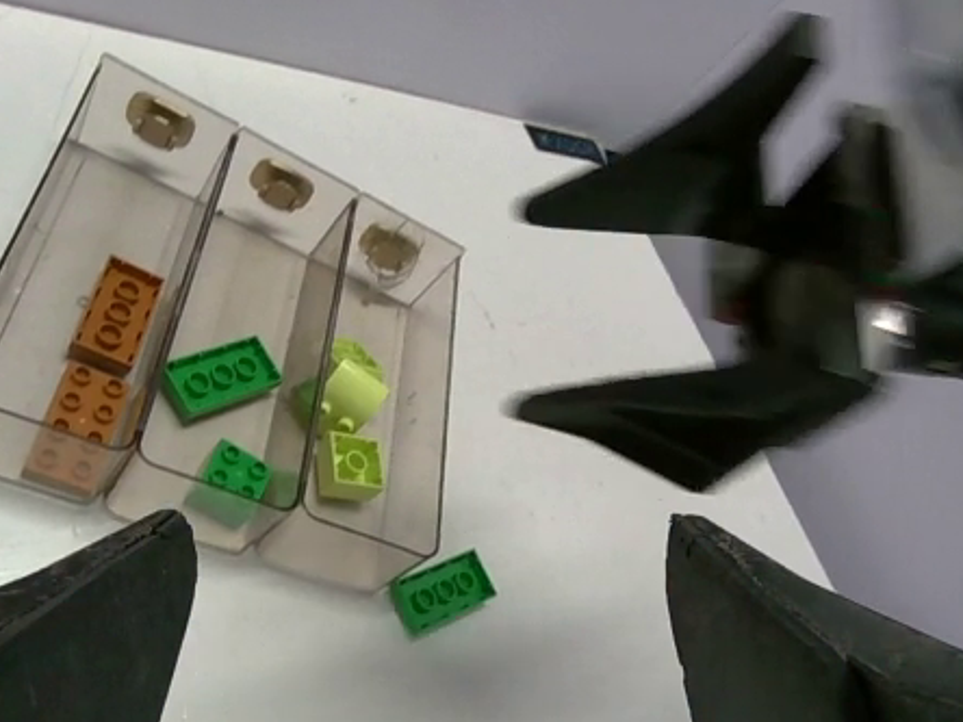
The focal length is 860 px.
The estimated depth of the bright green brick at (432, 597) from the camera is 48.7 centimetres.
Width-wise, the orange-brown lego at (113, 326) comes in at 2.9 centimetres.
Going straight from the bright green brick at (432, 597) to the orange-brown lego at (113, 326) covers 22.6 centimetres.
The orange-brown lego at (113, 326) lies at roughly 44.0 centimetres from the camera.
